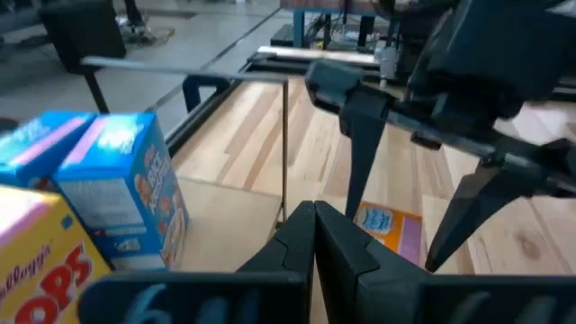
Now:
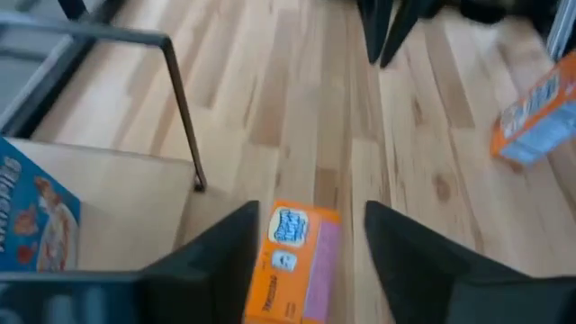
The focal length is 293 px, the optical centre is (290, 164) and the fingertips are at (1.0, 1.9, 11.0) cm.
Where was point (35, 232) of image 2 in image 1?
[167, 216]
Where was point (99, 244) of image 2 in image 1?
[199, 250]
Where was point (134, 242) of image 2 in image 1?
[227, 251]
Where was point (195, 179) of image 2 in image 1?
[279, 214]
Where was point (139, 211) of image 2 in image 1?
[233, 229]
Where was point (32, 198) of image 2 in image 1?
[170, 192]
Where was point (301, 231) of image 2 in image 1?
[386, 224]
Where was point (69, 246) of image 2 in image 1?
[179, 244]
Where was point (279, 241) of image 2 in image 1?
[367, 229]
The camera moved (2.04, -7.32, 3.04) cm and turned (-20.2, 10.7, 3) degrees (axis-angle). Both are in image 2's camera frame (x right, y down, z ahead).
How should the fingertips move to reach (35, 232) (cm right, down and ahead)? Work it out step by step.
Same point in image 1: (167, 216)
Lens distortion: small
Without the rotation = (167, 216) rotated by (20.2, -10.7, -3) degrees = (97, 120)
Shift in y = 120 - 232 = -112 px
Pixels from centre = 120 - 164 = -44 px
Depth = (focal length * move down - pixels from centre * move ahead) / shift = (293 * (-7.32) - (-44) * 3.04) / (-112) = (-2144.76 - (-133.76)) / (-112) = -2011 / (-112) = 18.0 cm
Right of the camera ≈ -15.9 cm
Down from the camera ≈ 4.2 cm
From the fingertips = (right, down, depth) - fingertips = (-15.9, 4.2, 18.0) - (1.0, 1.9, 11.0) = (-16.9, 2.3, 7.0) cm
Between the fingers? no
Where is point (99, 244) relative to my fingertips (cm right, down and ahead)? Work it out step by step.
Same point in image 1: (199, 250)
Lens distortion: small
Without the rotation = (199, 250) rotated by (20.2, -10.7, -3) degrees = (142, 153)
Shift in y = 153 - 244 = -91 px
Pixels from centre = 153 - 164 = -11 px
Depth = (focal length * move down - pixels from centre * move ahead) / shift = (293 * (-7.32) - (-11) * 3.04) / (-91) = (-2144.76 - (-33.44)) / (-91) = -2111.32 / (-91) = 23.2 cm
Right of the camera ≈ -15.3 cm
Down from the camera ≈ 6.4 cm
From the fingertips = (right, down, depth) - fingertips = (-15.3, 6.4, 23.2) - (1.0, 1.9, 11.0) = (-16.3, 4.5, 12.2) cm
Between the fingers? no
